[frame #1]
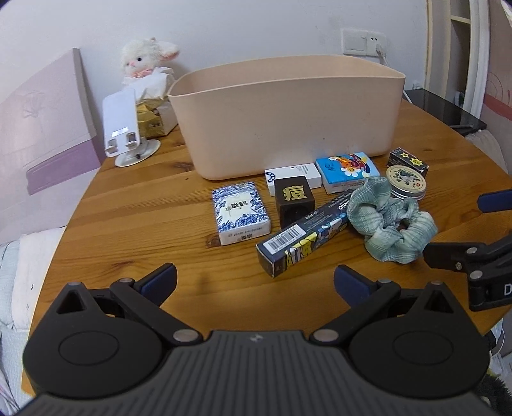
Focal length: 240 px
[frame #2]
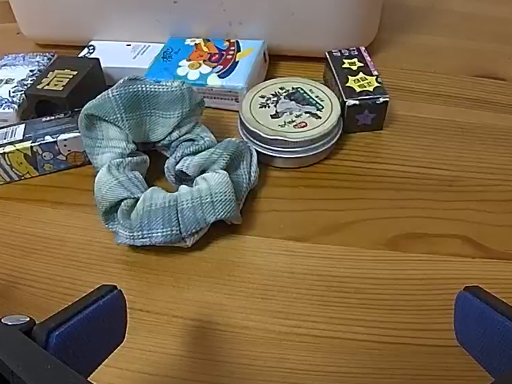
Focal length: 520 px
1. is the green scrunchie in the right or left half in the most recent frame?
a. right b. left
b. left
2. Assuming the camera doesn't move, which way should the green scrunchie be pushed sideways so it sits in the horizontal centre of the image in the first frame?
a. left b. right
a. left
